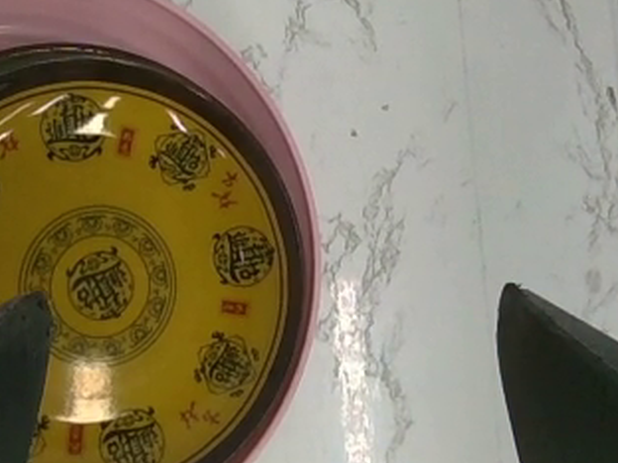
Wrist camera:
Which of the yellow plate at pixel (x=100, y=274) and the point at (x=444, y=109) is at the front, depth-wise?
The nearer one is the yellow plate at pixel (x=100, y=274).
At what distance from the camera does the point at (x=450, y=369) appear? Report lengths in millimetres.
About 367 mm from the camera.
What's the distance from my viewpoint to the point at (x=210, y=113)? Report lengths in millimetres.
Roughly 281 mm from the viewpoint.
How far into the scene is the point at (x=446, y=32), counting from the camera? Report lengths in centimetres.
Maybe 38.1 cm.
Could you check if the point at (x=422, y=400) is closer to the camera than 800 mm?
Yes.
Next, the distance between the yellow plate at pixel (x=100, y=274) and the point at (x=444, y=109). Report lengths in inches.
Roughly 7.6 in.
